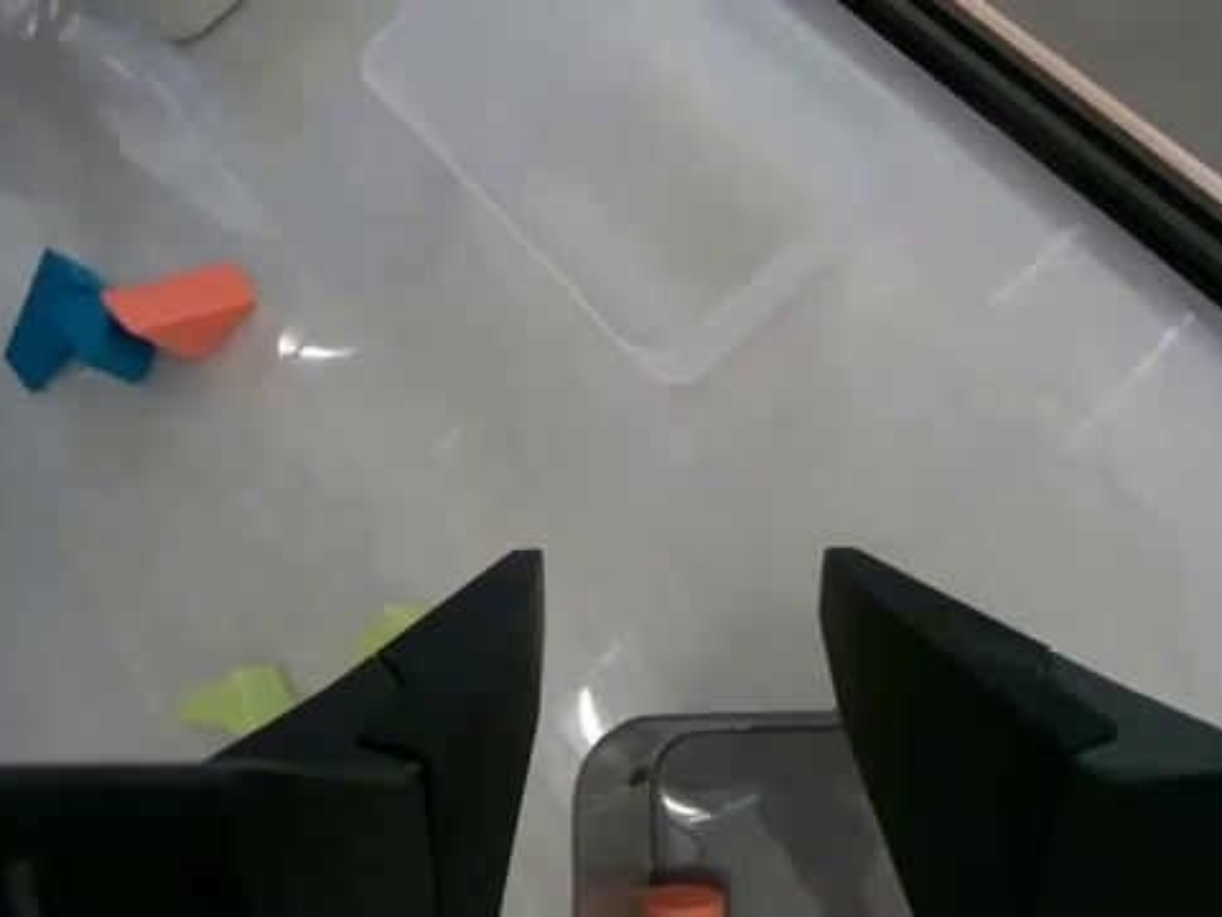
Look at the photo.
### What's the orange block at (184,309)'s width? I need it in centimetres.
3.7 cm

### Please estimate the real-world length of the orange block at (184,309), taking its longest visible dimension. I need it in centimetres.
5.5 cm

### Can you tell how far the orange block at (184,309) is from the camera? I need it in centimetres.
36.0 cm

